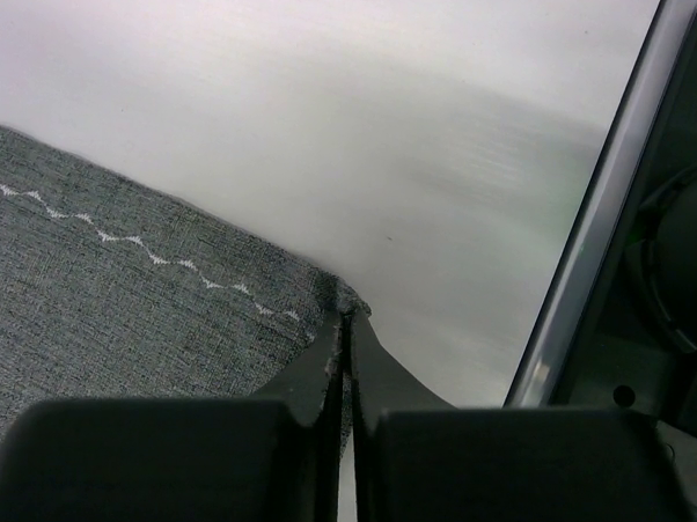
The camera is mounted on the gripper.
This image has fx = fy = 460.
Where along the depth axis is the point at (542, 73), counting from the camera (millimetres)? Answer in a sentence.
The distance from the camera to the point at (542, 73) is 164 millimetres.
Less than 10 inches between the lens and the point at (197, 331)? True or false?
true
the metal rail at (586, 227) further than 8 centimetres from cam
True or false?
true
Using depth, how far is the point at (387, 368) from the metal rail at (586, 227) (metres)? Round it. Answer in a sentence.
The direct distance between the point at (387, 368) and the metal rail at (586, 227) works out to 0.09 metres.
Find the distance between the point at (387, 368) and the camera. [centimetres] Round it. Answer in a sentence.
From the viewpoint of this photo, the point at (387, 368) is 10 centimetres away.
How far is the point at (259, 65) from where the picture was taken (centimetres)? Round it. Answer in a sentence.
The distance between the lens and the point at (259, 65) is 17 centimetres.
